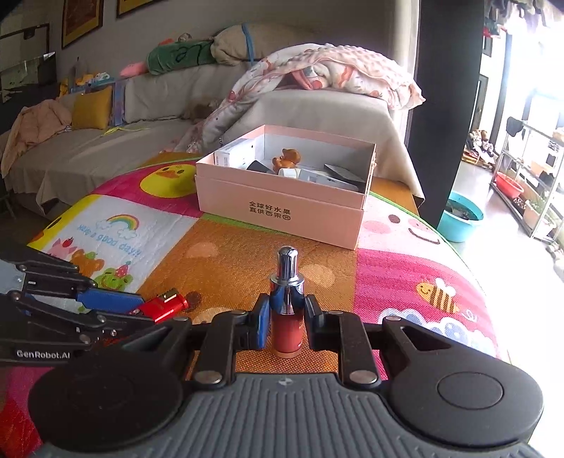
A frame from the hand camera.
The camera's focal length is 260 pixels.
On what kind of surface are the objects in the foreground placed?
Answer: They are on a table with a colourful covering decorated with cartoon pictures.
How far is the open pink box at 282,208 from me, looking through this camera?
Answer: Looks like 27.3 centimetres.
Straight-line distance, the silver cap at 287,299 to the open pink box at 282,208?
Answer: Somewhere around 16.6 centimetres.
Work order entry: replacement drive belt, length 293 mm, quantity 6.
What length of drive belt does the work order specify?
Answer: 293 mm
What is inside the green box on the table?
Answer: The box is pink, not green; it holds assorted small items.
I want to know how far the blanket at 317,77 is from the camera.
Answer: It's 42.4 centimetres away.
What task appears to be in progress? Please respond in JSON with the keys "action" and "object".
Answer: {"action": "grasping", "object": "small item with a shiny silver top"}
